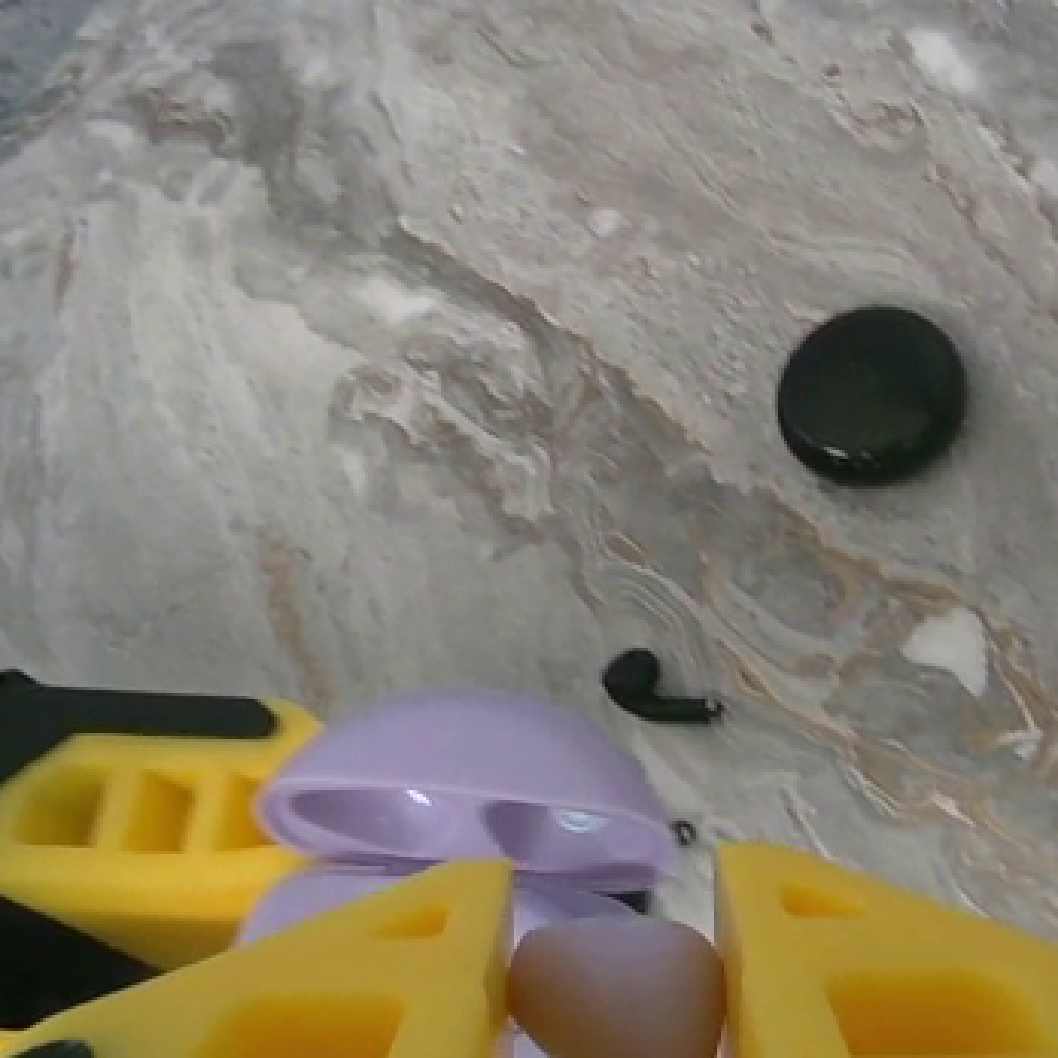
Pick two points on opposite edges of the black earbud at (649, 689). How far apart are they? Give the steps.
True span ≈ 2.6 cm
Edge pixels: (613, 663), (694, 722)
Span in the image = sqrt((694 - 613)^2 + (722 - 663)^2) = 100 px
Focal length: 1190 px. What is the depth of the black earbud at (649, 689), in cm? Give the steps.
Depth = focal length * true span / span in the image = 1190 * 2.6 / 100 = 30.9 cm
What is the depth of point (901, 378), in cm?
29.9
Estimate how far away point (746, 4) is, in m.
0.397
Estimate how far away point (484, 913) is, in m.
0.079
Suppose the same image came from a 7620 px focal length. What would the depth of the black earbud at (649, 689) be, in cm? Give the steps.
Depth = focal length * true span / span in the image = 7620 * 2.6 / 100 = 198.1 cm
